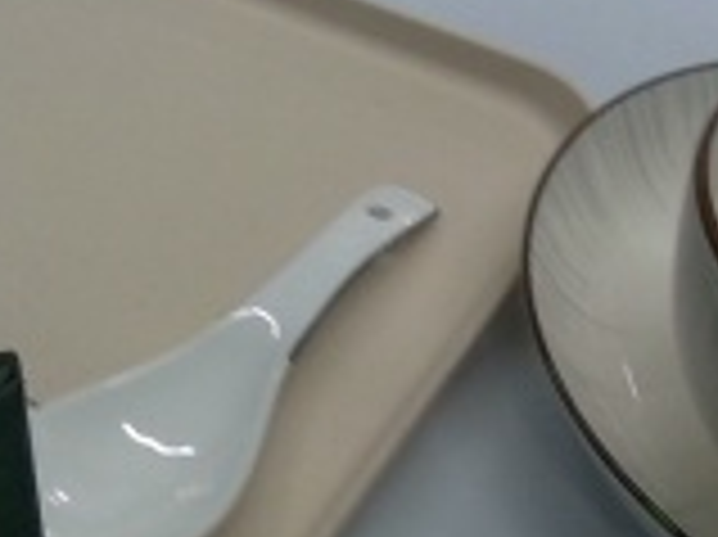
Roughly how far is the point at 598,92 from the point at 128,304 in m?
0.159

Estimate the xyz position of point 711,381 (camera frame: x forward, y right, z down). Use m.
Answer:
(0.149, 0.055, 0.018)

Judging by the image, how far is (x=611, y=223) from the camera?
23.3 cm

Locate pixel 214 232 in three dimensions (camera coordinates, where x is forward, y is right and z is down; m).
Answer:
(0.246, -0.035, -0.009)

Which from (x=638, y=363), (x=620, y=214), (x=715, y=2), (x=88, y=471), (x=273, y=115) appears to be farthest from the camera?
(x=715, y=2)

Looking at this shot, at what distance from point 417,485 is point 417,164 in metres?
0.099

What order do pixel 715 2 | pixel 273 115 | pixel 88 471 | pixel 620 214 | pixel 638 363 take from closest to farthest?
pixel 88 471 → pixel 638 363 → pixel 620 214 → pixel 273 115 → pixel 715 2

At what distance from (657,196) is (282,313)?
0.099 meters

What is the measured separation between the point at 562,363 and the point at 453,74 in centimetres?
13.1

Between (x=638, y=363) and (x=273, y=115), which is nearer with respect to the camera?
(x=638, y=363)

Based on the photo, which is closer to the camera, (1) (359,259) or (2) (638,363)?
(2) (638,363)

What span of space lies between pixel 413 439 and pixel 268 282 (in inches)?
2.14

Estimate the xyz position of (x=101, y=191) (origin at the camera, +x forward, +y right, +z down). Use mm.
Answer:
(255, -64, -19)

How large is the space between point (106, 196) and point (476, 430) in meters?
0.112

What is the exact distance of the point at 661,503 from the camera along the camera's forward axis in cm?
16.6

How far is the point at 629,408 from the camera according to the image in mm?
203

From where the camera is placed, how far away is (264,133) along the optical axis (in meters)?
0.274

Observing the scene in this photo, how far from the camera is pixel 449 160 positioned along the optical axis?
0.881 feet

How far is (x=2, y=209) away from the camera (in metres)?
0.249

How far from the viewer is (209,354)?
0.700ft

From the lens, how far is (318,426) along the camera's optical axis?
8.11 inches

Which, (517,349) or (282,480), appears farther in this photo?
(517,349)

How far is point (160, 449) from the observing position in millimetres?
193
